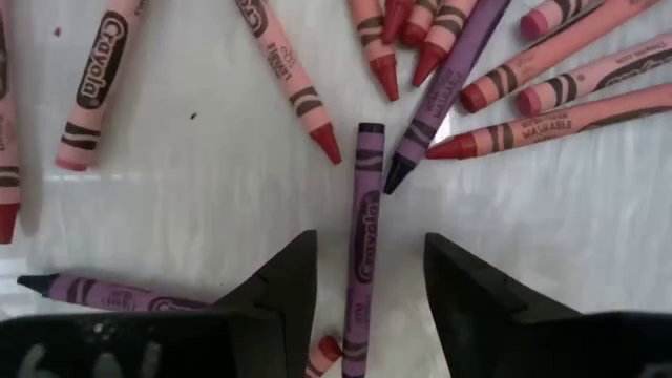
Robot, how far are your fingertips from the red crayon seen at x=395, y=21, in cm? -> 6.7 cm
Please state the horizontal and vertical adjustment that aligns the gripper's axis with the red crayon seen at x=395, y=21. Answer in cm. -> 0.4 cm to the right; 6.6 cm up
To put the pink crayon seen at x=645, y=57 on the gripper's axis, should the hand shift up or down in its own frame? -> up
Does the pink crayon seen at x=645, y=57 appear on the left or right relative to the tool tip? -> right
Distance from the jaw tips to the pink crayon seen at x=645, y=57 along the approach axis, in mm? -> 5 mm
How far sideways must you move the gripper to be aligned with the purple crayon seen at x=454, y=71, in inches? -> 0.8 in to the right
